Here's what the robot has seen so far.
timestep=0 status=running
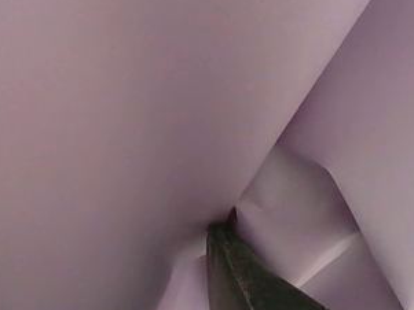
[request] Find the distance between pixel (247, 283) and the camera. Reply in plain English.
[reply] Looks like 0.098 metres.
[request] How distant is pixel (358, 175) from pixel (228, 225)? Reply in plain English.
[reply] Roughly 0.034 metres.
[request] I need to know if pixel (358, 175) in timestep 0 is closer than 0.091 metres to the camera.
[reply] no
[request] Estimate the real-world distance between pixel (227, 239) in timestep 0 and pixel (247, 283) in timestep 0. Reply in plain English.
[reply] It's about 0.029 metres.
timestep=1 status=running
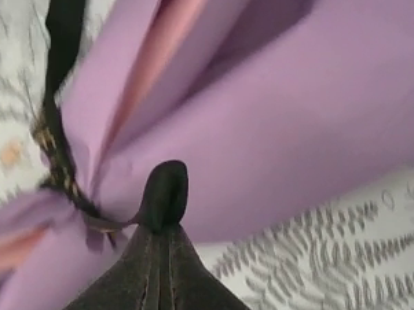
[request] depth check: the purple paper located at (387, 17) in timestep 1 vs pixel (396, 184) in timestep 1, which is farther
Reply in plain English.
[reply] My answer is pixel (396, 184) in timestep 1.
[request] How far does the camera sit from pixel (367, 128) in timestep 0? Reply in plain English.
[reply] It's about 0.130 metres away.
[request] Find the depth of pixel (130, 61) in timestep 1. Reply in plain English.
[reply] The depth is 0.241 metres.
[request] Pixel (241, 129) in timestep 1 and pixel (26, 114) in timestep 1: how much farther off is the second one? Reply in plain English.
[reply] Close to 0.075 metres.
